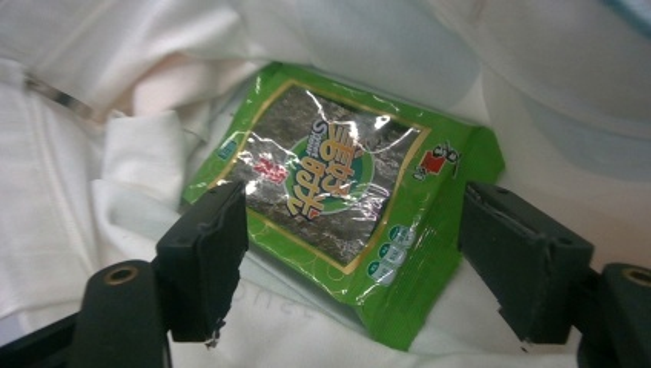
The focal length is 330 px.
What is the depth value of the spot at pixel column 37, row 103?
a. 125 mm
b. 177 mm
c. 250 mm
b.
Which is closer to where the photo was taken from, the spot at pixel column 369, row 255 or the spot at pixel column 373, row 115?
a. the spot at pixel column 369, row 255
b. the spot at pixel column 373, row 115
a.
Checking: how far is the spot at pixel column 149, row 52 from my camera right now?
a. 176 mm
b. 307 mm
a.
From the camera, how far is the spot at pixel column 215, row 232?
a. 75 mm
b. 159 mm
a.
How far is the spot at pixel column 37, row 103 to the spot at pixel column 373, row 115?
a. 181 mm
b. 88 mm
a.
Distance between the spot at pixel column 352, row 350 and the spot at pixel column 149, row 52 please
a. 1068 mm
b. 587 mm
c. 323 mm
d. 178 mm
d.
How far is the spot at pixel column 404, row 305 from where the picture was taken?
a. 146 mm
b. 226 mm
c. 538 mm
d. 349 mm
a.
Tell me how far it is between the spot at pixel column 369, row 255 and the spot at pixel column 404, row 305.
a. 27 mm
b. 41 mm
a.
